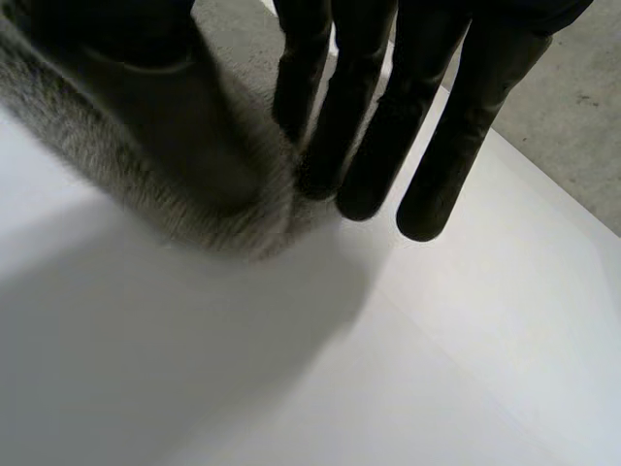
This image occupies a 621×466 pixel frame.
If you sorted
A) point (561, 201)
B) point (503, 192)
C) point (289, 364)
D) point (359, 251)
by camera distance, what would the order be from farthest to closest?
1. point (561, 201)
2. point (503, 192)
3. point (359, 251)
4. point (289, 364)

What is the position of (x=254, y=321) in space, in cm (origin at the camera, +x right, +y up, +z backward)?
(-1.9, -3.3, -13.8)

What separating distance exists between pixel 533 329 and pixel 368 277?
0.124m

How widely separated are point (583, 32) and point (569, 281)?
401 mm

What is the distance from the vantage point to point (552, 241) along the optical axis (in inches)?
14.28

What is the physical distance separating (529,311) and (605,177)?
461 mm

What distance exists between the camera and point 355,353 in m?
0.152

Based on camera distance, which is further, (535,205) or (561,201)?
(561,201)

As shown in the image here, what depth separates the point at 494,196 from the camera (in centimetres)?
35.5

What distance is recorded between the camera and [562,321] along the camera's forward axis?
9.98 inches

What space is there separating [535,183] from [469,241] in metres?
0.317

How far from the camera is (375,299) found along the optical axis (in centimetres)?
17.3

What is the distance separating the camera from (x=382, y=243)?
0.657 ft

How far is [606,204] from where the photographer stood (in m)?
0.574

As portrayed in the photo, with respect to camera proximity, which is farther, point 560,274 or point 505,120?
point 505,120

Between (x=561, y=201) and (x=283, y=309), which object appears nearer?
(x=283, y=309)

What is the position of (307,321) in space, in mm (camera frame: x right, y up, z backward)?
(0, -36, -149)

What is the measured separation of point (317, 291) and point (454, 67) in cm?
57.1

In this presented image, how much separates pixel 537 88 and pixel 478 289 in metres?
0.484

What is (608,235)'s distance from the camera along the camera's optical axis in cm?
54.8

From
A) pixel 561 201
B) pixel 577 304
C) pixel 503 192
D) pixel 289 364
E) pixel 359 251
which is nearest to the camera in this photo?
pixel 289 364

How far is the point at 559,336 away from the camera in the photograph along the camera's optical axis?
0.239 m

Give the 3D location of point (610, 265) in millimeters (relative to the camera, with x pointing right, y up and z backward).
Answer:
(345, -41, -430)
